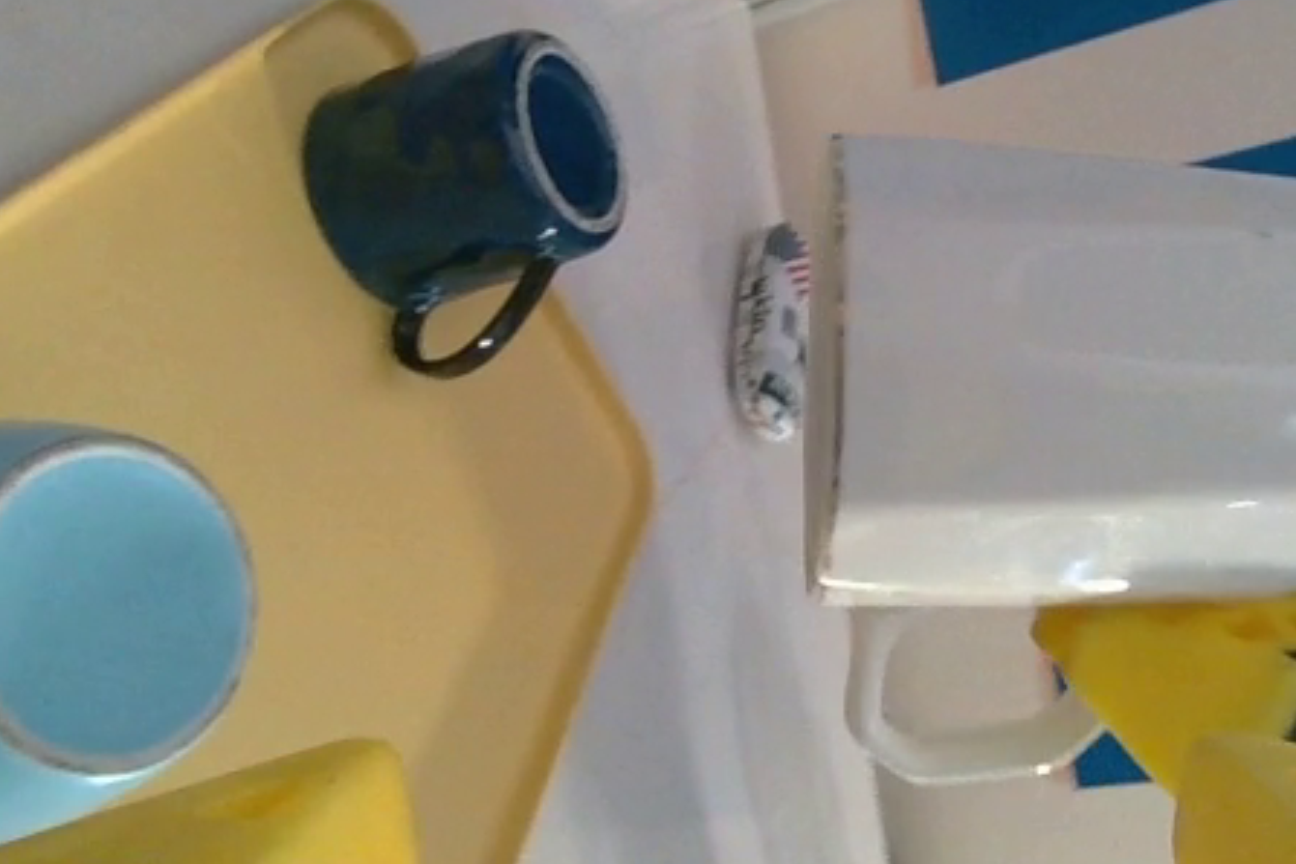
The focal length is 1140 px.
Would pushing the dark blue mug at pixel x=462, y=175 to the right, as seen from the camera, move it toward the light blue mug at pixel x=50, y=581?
No

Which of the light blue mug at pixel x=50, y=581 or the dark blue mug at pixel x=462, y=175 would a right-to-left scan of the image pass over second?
The light blue mug

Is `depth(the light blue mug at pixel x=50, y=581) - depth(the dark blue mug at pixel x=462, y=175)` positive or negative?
Negative

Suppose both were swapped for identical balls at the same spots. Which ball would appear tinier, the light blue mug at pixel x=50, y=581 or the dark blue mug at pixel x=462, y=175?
The dark blue mug

